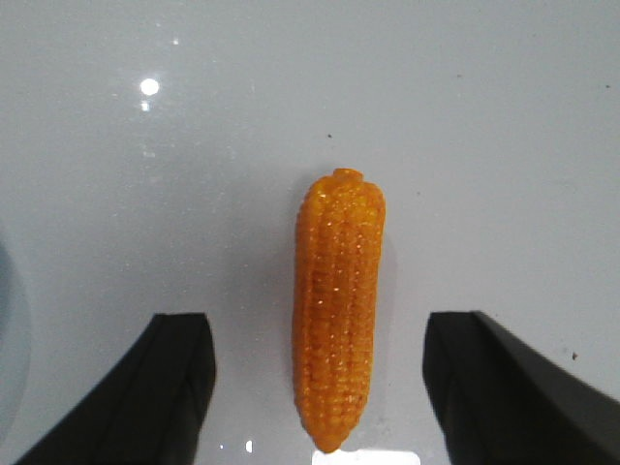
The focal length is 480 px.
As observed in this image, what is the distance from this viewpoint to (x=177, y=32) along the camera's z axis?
304mm

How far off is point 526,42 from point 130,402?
33.1cm

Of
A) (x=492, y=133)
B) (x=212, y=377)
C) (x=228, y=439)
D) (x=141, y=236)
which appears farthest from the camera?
(x=492, y=133)

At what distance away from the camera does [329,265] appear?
0.232 metres

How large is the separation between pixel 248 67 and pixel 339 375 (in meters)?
0.192

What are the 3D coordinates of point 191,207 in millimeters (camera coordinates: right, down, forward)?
(-67, -8, 276)

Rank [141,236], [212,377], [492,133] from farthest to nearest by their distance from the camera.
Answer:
[492,133], [141,236], [212,377]

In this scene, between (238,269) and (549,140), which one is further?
(549,140)

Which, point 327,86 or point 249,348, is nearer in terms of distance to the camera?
point 249,348

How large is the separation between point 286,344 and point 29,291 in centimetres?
14.1

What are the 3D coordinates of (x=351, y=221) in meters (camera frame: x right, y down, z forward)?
(0.022, 0.000, 0.236)

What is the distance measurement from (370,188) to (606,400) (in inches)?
6.94

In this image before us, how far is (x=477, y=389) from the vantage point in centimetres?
8.5

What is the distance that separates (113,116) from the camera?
0.939 ft

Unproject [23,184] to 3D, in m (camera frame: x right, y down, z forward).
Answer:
(-0.160, -0.021, 0.272)

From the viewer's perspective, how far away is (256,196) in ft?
0.919

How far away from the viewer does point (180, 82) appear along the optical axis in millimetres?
295

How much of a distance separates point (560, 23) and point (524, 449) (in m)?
0.332

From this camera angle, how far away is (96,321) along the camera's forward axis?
0.257 metres

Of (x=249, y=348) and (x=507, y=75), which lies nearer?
(x=249, y=348)

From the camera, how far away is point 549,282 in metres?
0.279

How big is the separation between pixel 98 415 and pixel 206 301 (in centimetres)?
18.8

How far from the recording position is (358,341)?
22.8cm
